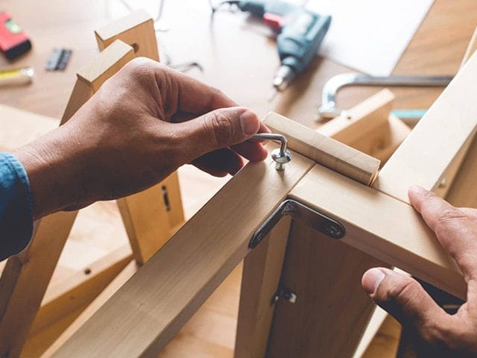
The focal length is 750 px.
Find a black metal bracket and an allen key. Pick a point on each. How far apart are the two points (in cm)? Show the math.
Black metal bracket: pixel (299, 215), depth ≈ 59.3 cm
Allen key: pixel (277, 152), depth ≈ 60.4 cm
Offset across the image ≈ 5.3 cm
Depth offset = 60.4 − 59.3 = 1.1 cm
Distance = √(offset across the image² + depth offset²) = √(5.3² + 1.1²) = 5.4 cm
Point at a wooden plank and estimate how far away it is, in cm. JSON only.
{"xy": [381, 227], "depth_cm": 55.9}
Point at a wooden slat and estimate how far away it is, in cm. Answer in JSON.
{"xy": [152, 200], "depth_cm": 83.0}
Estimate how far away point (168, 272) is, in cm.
53.4
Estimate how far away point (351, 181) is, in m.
0.590
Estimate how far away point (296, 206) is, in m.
0.584
